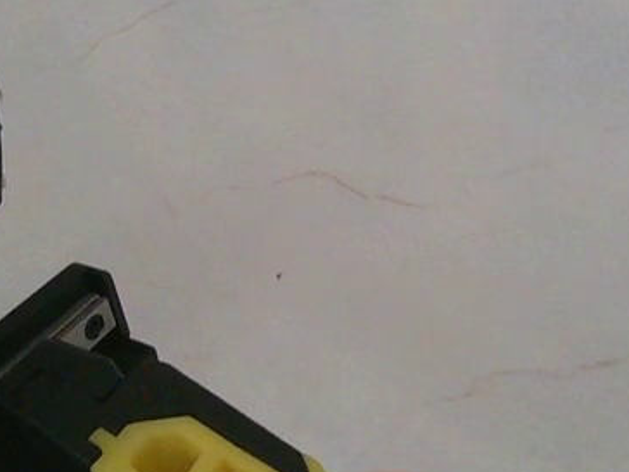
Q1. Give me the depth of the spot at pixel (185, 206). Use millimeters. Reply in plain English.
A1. From the viewpoint of this photo, the spot at pixel (185, 206) is 406 mm away.

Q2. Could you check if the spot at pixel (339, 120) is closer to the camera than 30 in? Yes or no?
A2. yes

